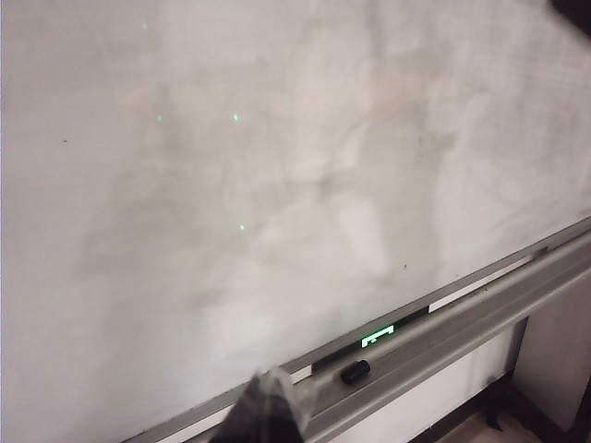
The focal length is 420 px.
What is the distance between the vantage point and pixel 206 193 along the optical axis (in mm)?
310

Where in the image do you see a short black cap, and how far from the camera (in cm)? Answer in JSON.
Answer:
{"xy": [355, 371], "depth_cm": 46.7}

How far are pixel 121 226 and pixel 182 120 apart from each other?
8.3cm

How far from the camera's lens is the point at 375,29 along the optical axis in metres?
0.336

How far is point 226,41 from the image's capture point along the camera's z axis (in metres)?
0.275

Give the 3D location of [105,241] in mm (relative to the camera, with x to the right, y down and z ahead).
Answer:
(-133, 13, 283)

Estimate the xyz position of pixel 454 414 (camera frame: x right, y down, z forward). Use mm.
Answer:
(523, 665, 1456)

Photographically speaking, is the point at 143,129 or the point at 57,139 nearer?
the point at 57,139

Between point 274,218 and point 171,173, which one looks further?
point 274,218

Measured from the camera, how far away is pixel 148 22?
24.6 cm

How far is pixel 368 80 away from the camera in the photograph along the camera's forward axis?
1.156 ft

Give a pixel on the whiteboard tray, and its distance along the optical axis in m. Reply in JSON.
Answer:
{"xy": [479, 314], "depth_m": 0.564}

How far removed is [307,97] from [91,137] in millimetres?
156

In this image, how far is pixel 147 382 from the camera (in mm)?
349

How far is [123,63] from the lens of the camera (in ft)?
0.811

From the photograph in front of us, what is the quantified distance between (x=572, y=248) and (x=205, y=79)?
0.675 m

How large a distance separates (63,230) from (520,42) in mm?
463

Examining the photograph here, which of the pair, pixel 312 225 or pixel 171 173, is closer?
pixel 171 173

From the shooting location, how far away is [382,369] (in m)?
0.479
